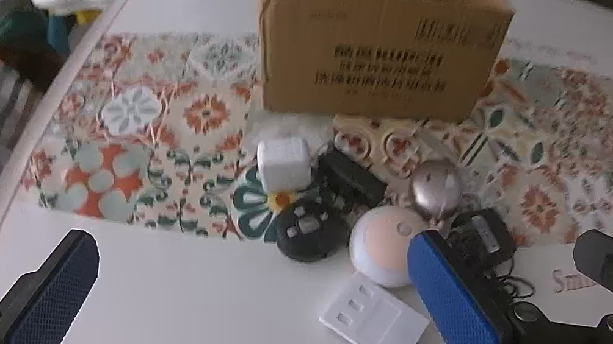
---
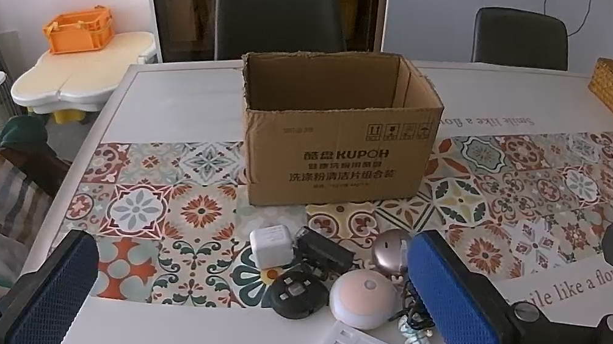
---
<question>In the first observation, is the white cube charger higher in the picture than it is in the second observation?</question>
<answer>yes</answer>
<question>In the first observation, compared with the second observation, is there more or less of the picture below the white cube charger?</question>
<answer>more</answer>
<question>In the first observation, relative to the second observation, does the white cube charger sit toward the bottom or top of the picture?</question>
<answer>top</answer>
